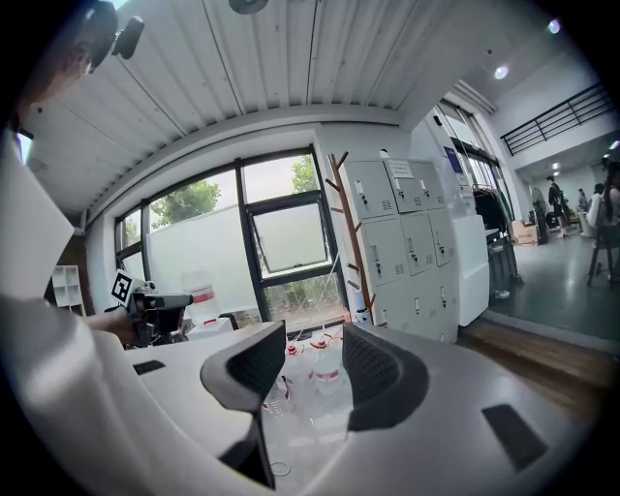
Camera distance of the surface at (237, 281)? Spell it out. one hundred sixty-one centimetres
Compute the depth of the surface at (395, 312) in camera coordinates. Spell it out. ninety-two centimetres
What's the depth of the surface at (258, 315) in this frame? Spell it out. one hundred sixty-one centimetres
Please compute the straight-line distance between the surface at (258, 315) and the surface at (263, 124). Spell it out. two hundred twenty-three centimetres
